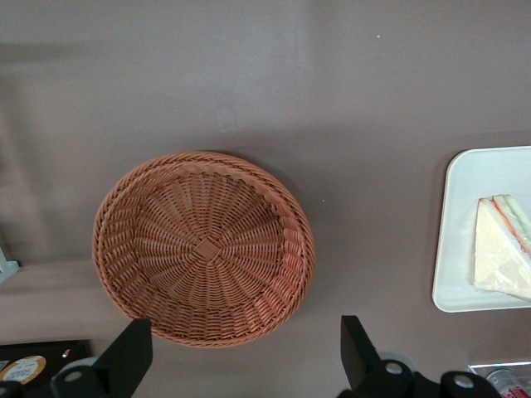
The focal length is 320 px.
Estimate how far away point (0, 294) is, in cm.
51.3
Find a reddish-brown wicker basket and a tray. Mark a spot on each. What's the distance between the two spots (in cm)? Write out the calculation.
Reddish-brown wicker basket: at (203, 252), depth: about 48.1 cm
Tray: at (479, 173), depth: about 45.3 cm
Gap in the image plane: about 41.3 cm
Depth gap = 48.1 - 45.3 = 2.8 cm
Total distance = sqrt(gap in the image plane^2 + depth gap^2) = sqrt(41.3^2 + 2.8^2) = 41.4 cm
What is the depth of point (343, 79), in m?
0.415
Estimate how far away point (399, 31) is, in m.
0.398
